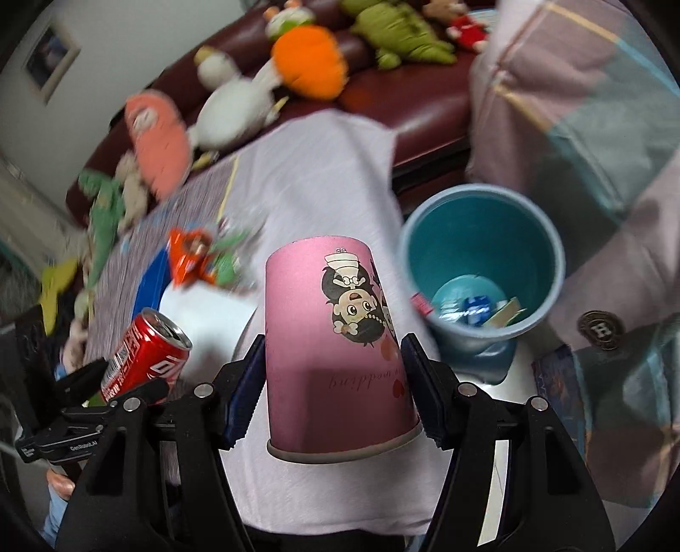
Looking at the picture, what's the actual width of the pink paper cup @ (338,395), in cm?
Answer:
5.3 cm
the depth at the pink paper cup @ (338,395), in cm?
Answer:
8.2 cm
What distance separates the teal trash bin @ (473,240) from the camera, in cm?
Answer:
43.4 cm
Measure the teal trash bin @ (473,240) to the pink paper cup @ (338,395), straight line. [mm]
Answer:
445 mm
